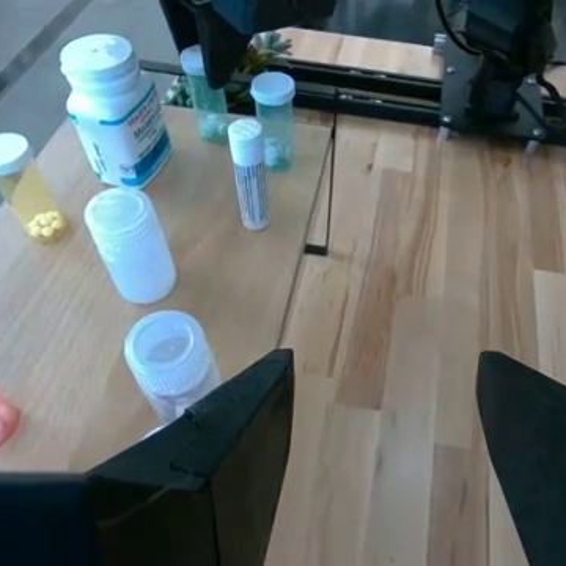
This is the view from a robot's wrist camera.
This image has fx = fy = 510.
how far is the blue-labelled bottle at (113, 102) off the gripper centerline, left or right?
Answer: 5.8 inches to the left.
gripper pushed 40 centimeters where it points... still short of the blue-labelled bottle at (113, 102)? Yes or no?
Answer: No.
